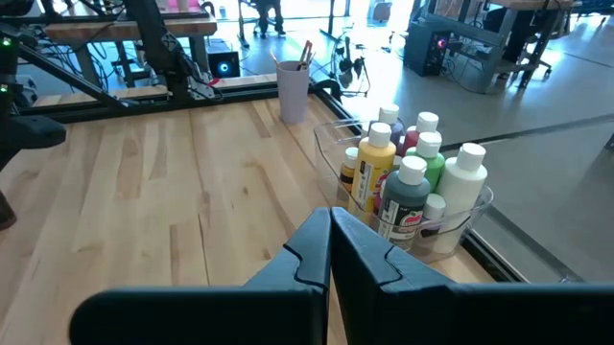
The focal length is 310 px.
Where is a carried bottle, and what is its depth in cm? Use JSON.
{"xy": [408, 186], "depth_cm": 34.1}
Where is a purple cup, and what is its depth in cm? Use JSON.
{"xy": [293, 80], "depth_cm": 68.4}
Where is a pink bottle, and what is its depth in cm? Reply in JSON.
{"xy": [427, 121], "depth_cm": 41.9}
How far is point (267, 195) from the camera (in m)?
0.536
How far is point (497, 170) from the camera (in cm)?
204.7
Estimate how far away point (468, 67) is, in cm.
334.1
